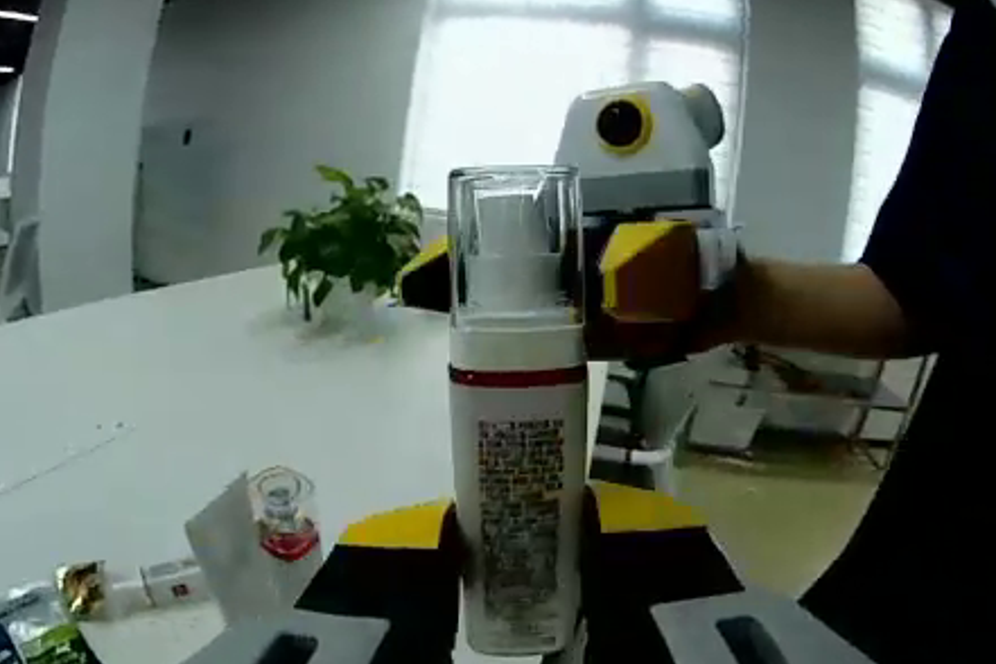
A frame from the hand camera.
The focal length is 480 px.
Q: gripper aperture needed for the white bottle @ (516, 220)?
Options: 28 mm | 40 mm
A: 28 mm
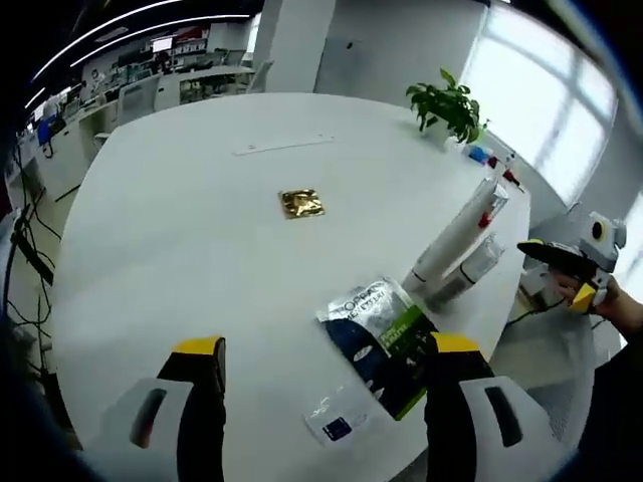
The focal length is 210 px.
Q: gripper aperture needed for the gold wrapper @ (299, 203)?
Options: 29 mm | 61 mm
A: 61 mm
